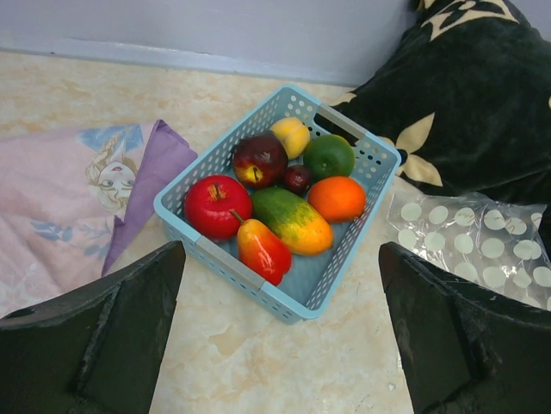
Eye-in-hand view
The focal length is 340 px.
1. Suppose a check flags an error unless the orange toy fruit at x=337, y=197 sits right of the gripper from the camera's view. Would the check pass?
Yes
2. As a shutter curtain closes across the frame starting from the right, which is hidden last, the green fruit at x=328, y=154 or the glossy red apple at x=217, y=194?
The glossy red apple
3. From the camera's view, does the orange toy fruit at x=337, y=197 add to the count of things on the gripper's left side?
No
